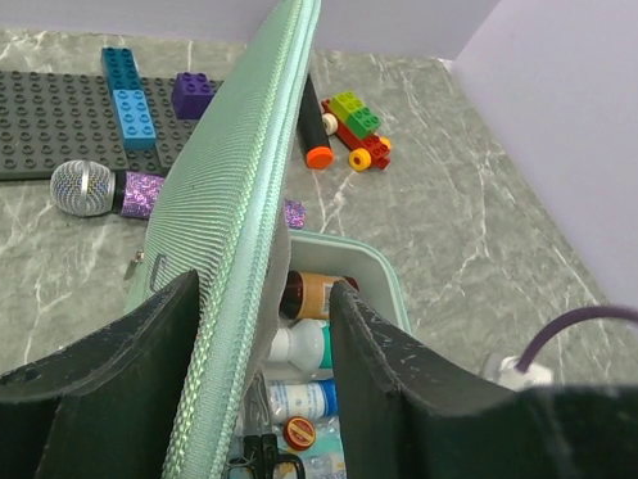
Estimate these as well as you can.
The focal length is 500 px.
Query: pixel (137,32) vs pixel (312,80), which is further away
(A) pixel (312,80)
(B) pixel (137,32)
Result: A
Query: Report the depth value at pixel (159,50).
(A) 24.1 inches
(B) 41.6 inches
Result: A
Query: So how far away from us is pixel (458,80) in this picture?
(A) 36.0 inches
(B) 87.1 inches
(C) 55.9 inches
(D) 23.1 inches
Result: A
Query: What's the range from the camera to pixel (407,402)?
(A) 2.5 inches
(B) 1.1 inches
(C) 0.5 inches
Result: A
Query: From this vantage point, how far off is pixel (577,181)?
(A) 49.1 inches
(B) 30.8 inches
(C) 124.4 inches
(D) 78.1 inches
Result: B
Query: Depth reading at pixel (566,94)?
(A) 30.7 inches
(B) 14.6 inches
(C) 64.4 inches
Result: A
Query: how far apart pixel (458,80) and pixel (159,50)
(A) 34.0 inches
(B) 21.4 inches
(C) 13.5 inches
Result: B
